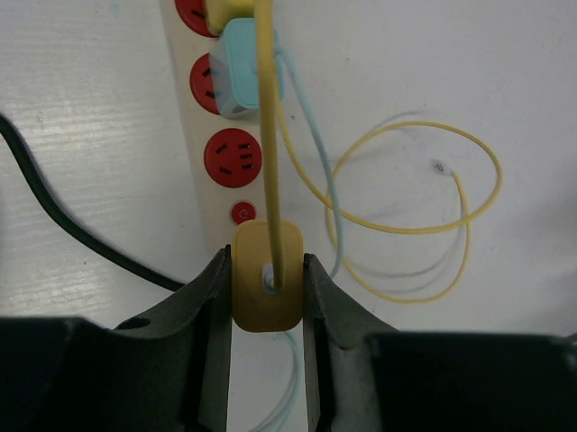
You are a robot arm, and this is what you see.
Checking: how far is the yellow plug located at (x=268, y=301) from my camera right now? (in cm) 13.0
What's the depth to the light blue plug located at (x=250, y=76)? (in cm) 17.1
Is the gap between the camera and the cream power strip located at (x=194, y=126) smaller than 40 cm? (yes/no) Yes
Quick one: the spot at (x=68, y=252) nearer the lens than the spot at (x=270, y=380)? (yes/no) Yes
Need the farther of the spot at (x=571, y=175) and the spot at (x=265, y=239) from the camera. spot at (x=571, y=175)
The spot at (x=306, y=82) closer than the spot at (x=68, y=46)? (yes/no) No
